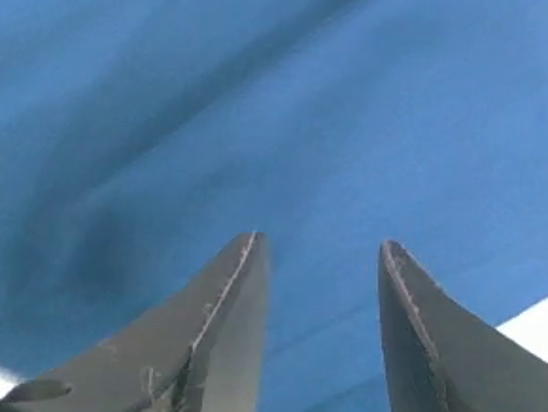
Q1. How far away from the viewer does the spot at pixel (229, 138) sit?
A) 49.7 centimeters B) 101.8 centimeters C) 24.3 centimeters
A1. C

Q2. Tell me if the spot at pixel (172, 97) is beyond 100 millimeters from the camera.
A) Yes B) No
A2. A

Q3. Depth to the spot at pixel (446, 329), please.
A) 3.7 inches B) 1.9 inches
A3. A

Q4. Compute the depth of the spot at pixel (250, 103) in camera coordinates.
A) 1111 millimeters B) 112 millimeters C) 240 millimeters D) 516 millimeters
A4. C

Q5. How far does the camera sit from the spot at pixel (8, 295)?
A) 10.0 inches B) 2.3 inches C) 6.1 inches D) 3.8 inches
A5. A

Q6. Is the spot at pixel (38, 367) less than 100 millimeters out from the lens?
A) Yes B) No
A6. B

